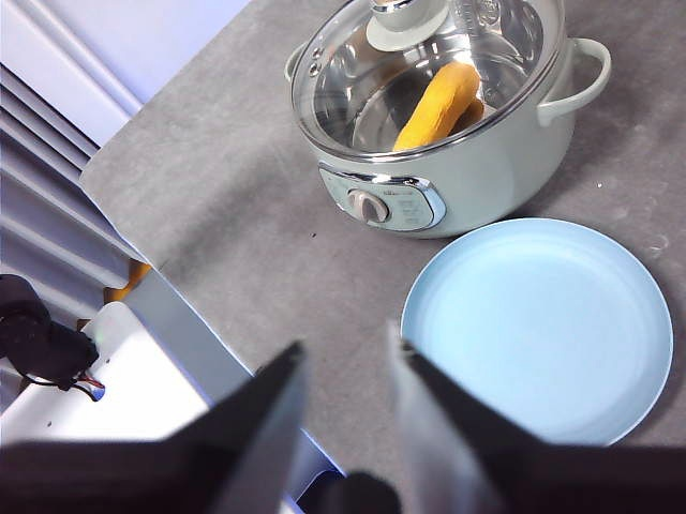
how far away is the surface at <20, 91> from the surface at <483, 389> 142.1 cm
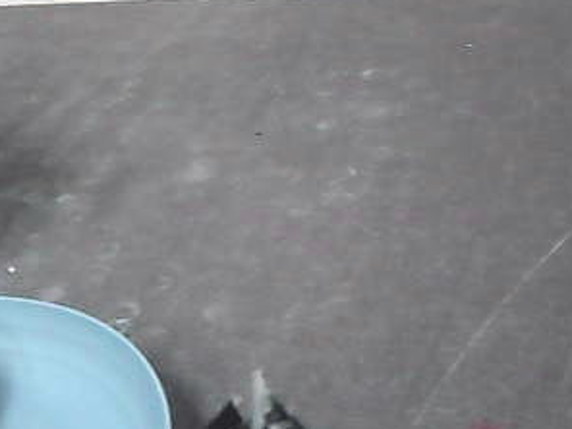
how far away is the surface at <337, 167> from the surface at <354, 236> 7.4 cm
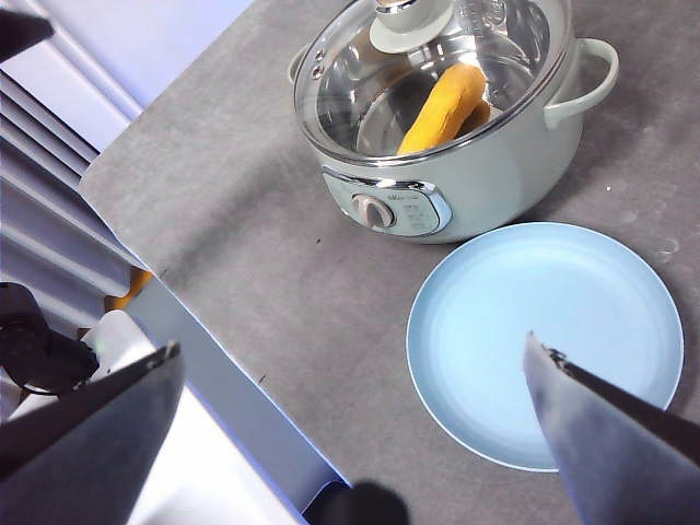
how far away is the surface at <567, 23> from the surface at <340, 387> 35.0 cm
